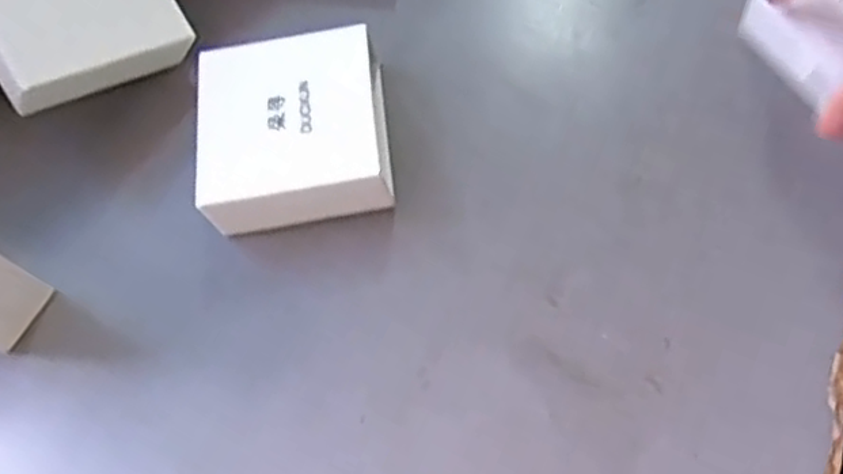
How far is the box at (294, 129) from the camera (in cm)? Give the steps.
Opposite edges: (293, 35), (293, 227)
True size ≈ 10.0 cm
Size in the image = 227 - 35 = 192 px
Focal length ≈ 820 px
Depth = focal length * true size / size in the image = 820 * 10.0 / 192 = 42.7 cm
